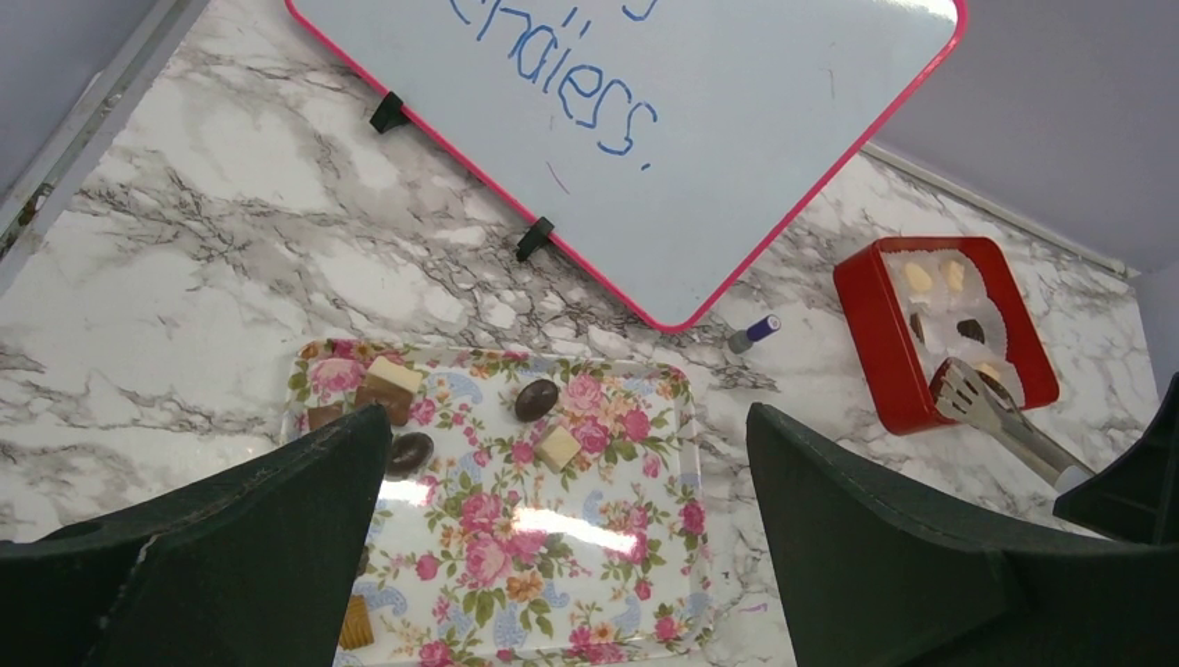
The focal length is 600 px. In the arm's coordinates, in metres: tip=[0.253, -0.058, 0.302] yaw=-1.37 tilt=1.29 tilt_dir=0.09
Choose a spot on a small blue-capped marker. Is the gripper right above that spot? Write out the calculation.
Small blue-capped marker: at (743, 339)
Spot straight below the gripper: (426, 526)
Gap right in the image ≈ 0.249 m
Gap up in the image ≈ 0.163 m
Image right, in the arm's axes = (cos(yaw), sin(yaw)) = (cos(-1.37), sin(-1.37)) = (0.199, -0.980)
Image up, in the arm's axes = (-sin(yaw), cos(yaw)) = (0.980, 0.199)
Move = gap right * image right + gap up * image up = 0.249 * (0.199, -0.980) + 0.163 * (0.980, 0.199) = (0.209, -0.212) m
Goal = tip + move = (0.253, -0.058) + (0.209, -0.212) = (0.462, -0.270) m
Length of the move = sqrt(0.209^2 + (-0.212)^2) = 0.298 m
Lined up (within 0.02 m)? 0.298 >= 0.02, so no
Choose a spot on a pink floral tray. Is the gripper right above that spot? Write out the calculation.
Pink floral tray: at (538, 569)
Spot straight below the gripper: (426, 526)
Gap right in the image ≈ 0.077 m
Gap up in the image ≈ -0.026 m
Image right, in the arm's axes = (cos(yaw), sin(yaw)) = (cos(-1.37), sin(-1.37)) = (0.199, -0.980)
Image up, in the arm's axes = (-sin(yaw), cos(yaw)) = (0.980, 0.199)
Move = gap right * image right + gap up * image up = 0.077 * (0.199, -0.980) + (-0.026) * (0.980, 0.199) = (-0.010, -0.081) m
Goal = tip + move = (0.253, -0.058) + (-0.010, -0.081) = (0.243, -0.139) m
Length of the move = sqrt((-0.010)^2 + (-0.081)^2) = 0.082 m
Lined up (within 0.02 m)? 0.082 >= 0.02, so no
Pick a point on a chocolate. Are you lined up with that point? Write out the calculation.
Chocolate: at (538, 395)
Spot straight below the gripper: (426, 526)
Gap right in the image ≈ 0.066 m
Gap up in the image ≈ 0.091 m
Image right, in the arm's axes = (cos(yaw), sin(yaw)) = (cos(-1.37), sin(-1.37)) = (0.199, -0.980)
Image up, in the arm's axes = (-sin(yaw), cos(yaw)) = (0.980, 0.199)
Move = gap right * image right + gap up * image up = 0.066 * (0.199, -0.980) + 0.091 * (0.980, 0.199) = (0.102, -0.047) m
Goal = tip + move = (0.253, -0.058) + (0.102, -0.047) = (0.355, -0.105) m
Length of the move = sqrt(0.102^2 + (-0.047)^2) = 0.112 m
Lined up (within 0.02 m)? 0.112 >= 0.02, so no
